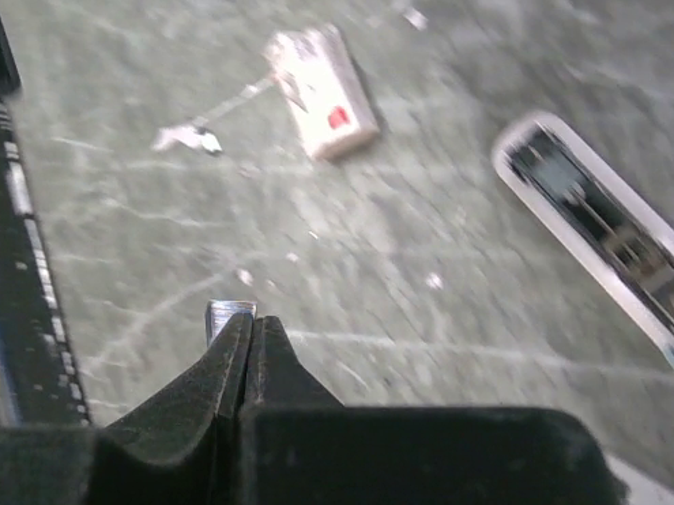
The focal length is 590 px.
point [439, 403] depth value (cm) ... 26
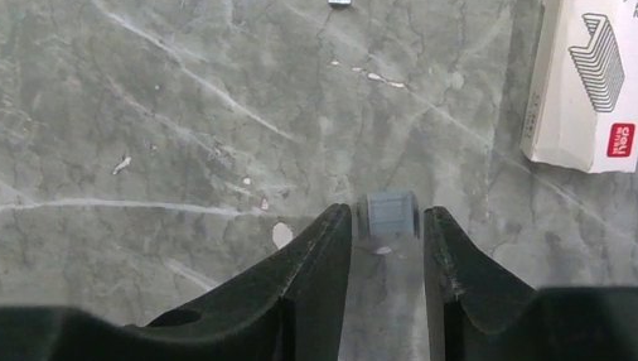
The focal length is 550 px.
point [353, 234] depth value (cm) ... 16
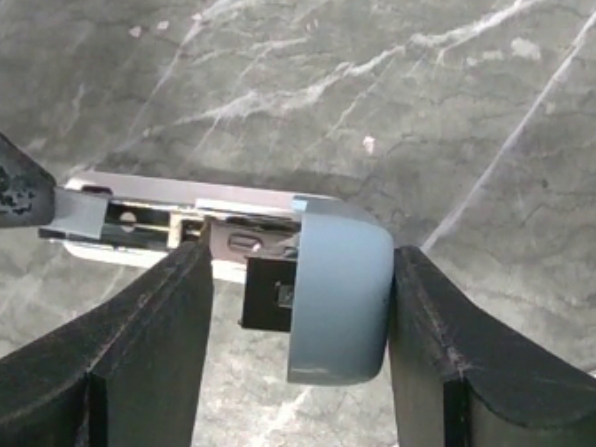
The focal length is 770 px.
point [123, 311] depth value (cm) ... 11
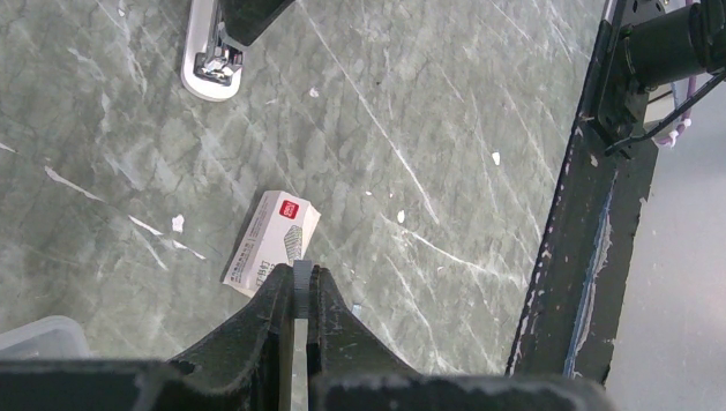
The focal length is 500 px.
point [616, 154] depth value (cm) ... 48
